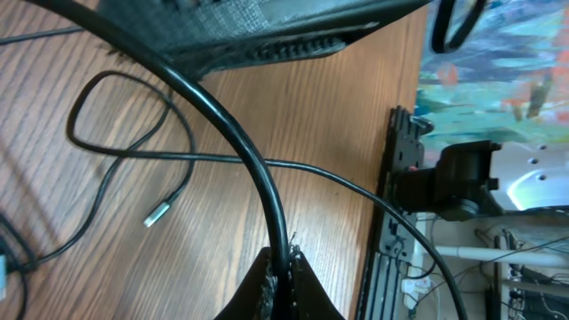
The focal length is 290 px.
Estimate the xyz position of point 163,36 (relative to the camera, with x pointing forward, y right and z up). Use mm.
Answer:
(73, -31, 31)

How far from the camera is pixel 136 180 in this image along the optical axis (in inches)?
11.76

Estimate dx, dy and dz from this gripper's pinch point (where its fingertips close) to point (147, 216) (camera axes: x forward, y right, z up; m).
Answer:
(0.203, -0.142, -0.025)

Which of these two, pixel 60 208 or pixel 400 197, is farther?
pixel 400 197

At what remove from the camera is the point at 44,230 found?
0.839 ft

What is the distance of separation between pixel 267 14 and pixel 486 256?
1781mm

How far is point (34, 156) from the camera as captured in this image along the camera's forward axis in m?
0.26

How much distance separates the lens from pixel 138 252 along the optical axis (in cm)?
28.9

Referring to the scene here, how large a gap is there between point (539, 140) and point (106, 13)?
149.9 centimetres

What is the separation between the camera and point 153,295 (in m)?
0.29

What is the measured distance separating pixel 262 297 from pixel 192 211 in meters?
0.28

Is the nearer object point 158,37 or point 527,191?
point 158,37

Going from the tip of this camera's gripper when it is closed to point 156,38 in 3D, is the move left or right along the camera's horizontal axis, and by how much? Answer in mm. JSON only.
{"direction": "left", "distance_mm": 32}

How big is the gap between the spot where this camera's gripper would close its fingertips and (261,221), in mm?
269

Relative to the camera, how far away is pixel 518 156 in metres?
0.30

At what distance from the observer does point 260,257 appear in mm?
83

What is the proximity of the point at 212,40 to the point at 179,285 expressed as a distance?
29.6 cm

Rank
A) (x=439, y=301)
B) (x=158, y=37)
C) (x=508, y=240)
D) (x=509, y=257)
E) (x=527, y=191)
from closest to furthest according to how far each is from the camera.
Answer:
1. (x=158, y=37)
2. (x=527, y=191)
3. (x=509, y=257)
4. (x=439, y=301)
5. (x=508, y=240)

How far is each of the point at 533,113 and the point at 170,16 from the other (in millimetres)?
1322

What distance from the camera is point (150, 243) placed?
0.29 m

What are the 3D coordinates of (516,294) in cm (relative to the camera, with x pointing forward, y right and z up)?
(194.4, 156.9, -91.5)

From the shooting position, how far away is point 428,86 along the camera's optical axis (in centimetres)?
104.3

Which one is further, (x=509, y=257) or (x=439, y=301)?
(x=439, y=301)

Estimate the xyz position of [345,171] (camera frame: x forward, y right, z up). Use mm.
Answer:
(440, 91, -16)

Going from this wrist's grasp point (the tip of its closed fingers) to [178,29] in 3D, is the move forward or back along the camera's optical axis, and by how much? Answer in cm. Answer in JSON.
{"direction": "back", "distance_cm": 2.3}

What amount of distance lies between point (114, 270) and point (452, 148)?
15.70 inches

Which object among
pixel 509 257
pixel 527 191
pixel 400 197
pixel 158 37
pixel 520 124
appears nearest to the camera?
pixel 158 37
